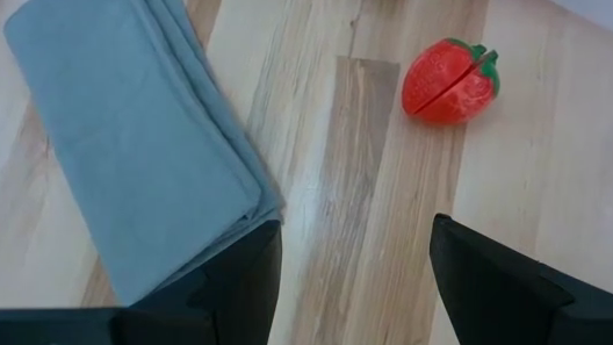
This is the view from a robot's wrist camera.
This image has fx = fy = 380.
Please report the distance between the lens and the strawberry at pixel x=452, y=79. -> It's roughly 17.9 cm from the lens.
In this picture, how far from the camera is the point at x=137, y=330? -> Roughly 3.9 cm.
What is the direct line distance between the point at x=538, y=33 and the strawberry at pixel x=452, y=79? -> Close to 8.0 cm.
